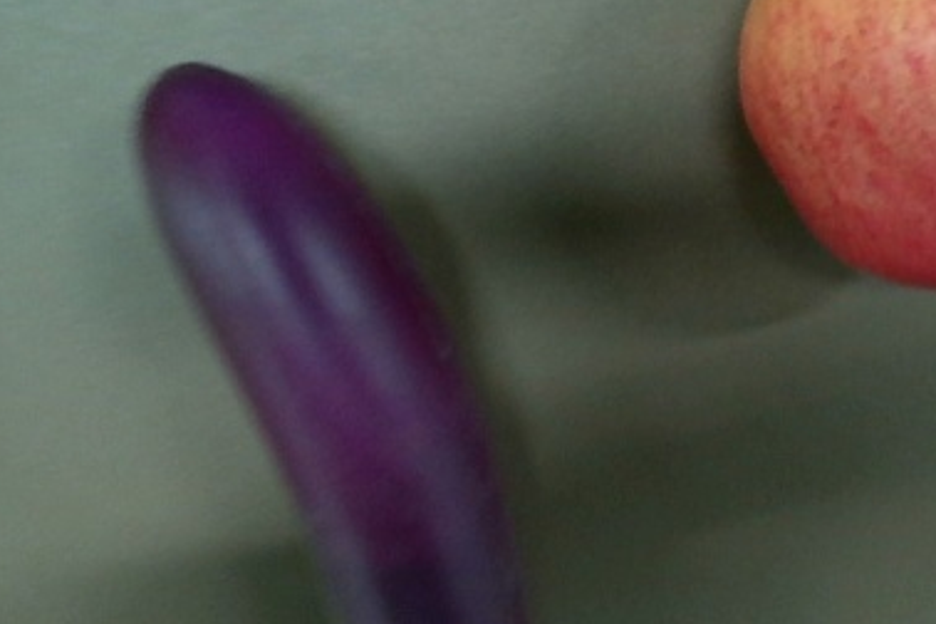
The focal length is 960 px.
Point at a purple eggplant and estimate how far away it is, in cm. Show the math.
Pixel: (340, 347)
Edges: (307, 519), (490, 449)
Size in pixels = sqrt((490 - 307)^2 + (519 - 449)^2) = 196 px
Actual size ≈ 3.8 cm
Distance = focal length * actual size / size in pixels = 960 * 3.8 / 196 = 18.6 cm
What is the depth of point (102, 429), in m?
0.207
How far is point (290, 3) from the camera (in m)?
0.188
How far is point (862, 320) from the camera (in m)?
0.212
